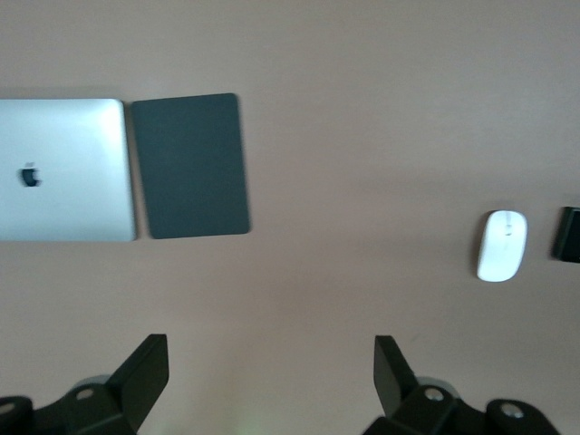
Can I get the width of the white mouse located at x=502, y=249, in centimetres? ~6.3 cm
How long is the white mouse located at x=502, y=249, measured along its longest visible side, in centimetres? ~11.0 cm
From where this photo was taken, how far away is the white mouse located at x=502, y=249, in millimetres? ~520 mm
